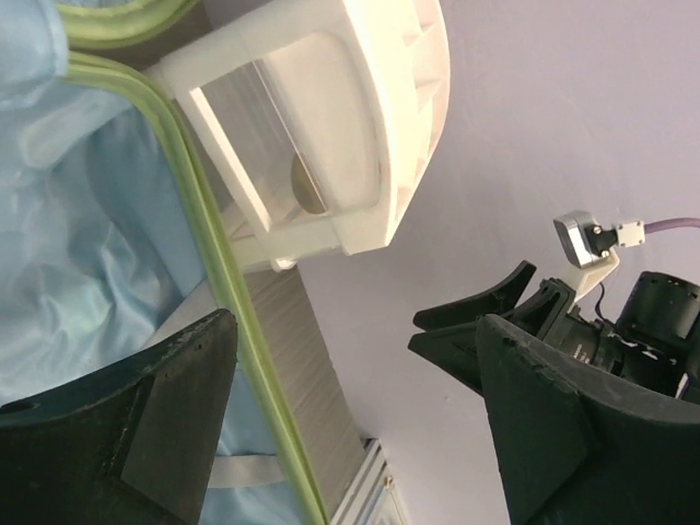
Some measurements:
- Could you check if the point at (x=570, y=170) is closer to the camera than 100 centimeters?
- yes
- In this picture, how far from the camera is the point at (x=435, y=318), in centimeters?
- 43.5 centimeters
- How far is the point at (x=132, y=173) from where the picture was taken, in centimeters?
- 34.0 centimeters
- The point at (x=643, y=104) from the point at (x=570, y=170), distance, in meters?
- 0.089 meters
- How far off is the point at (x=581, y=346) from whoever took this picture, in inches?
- 13.7 inches
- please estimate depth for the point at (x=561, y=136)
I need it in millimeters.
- 489 millimeters
